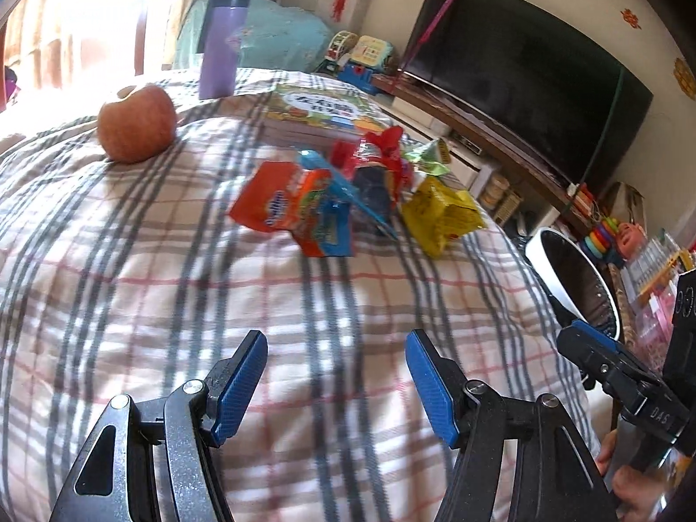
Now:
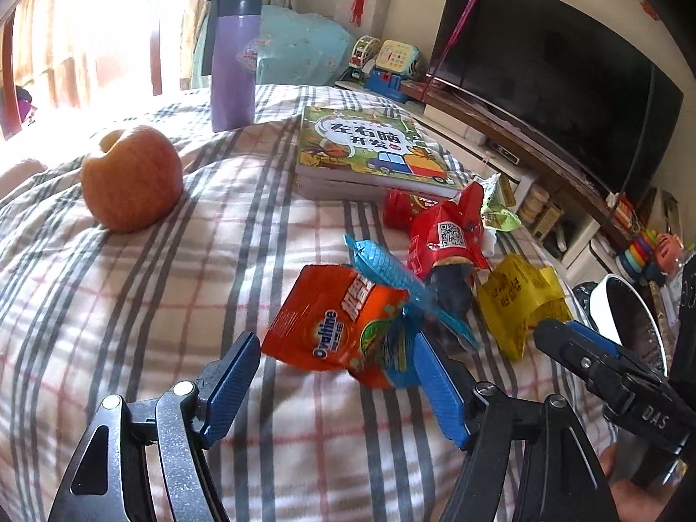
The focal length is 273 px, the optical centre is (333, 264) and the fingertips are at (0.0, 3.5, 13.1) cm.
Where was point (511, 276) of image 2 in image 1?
[426, 190]
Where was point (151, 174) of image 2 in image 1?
[156, 116]
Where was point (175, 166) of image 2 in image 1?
[173, 116]
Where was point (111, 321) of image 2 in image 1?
[114, 212]
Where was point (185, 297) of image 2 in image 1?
[175, 196]
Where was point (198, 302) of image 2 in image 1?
[184, 199]
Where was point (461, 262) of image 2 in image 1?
[377, 165]
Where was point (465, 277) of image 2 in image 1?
[385, 185]
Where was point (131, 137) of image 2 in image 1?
[144, 88]
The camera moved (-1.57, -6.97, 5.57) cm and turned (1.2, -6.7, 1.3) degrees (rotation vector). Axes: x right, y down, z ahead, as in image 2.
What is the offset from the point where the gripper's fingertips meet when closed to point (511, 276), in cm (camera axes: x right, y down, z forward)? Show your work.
Same point in image 1: (426, 190)
Lens distortion: too large to triangulate
Depth by eye ≈ 15.5 cm
Right of the camera ≈ 11.9 cm
Down from the camera ≈ 0.7 cm
Offset = (right, down, depth) - fingertips = (11.9, 0.7, 15.5) - (0.0, 3.5, 13.1) = (11.9, -2.8, 2.4) cm
Is that point where the fingertips would close? no
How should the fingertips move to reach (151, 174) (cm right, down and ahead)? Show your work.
Same point in image 1: (156, 116)
Lens distortion: too large to triangulate
Depth by eye ≈ 16.3 cm
Right of the camera ≈ -13.7 cm
Down from the camera ≈ -6.8 cm
Offset = (right, down, depth) - fingertips = (-13.7, -6.8, 16.3) - (0.0, 3.5, 13.1) = (-13.7, -10.3, 3.2) cm
Is that point where the fingertips would close? no
